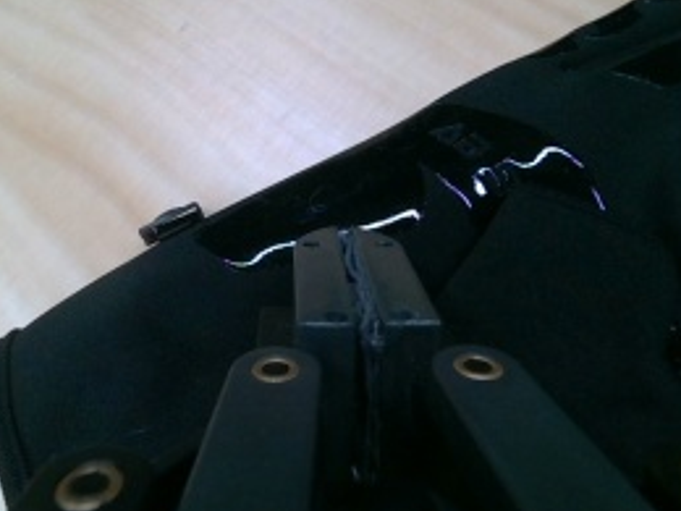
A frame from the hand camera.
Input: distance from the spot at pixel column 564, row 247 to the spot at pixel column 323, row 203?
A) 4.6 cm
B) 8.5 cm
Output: A
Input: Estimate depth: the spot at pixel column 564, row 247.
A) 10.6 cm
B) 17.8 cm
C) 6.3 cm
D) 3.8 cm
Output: A
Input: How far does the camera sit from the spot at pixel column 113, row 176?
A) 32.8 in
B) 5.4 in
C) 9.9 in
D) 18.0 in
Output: B
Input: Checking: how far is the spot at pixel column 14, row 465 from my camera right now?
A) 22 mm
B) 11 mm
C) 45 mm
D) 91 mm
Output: D
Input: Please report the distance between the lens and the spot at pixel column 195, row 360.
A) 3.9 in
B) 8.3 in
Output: A
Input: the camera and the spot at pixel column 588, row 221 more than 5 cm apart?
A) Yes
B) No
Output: A
